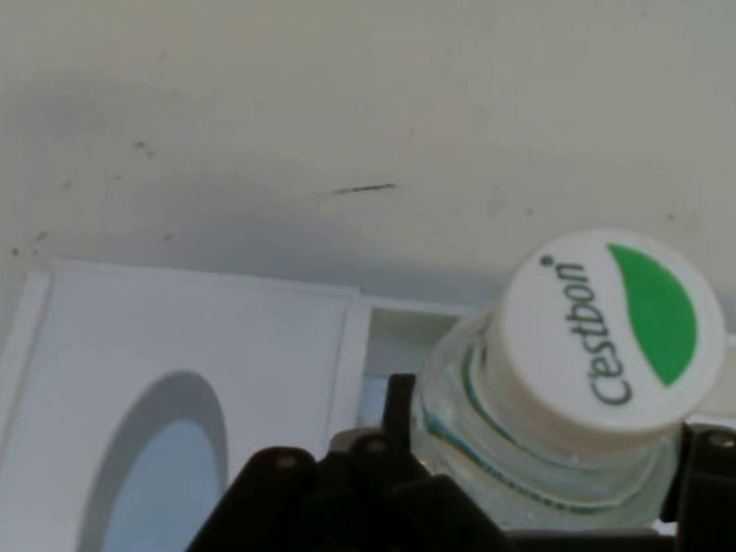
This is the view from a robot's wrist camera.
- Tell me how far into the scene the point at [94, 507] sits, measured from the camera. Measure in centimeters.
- 22.1 cm
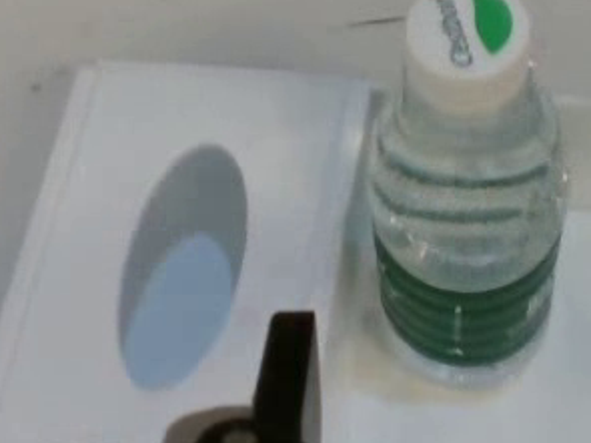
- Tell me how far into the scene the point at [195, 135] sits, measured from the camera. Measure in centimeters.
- 42.7 cm
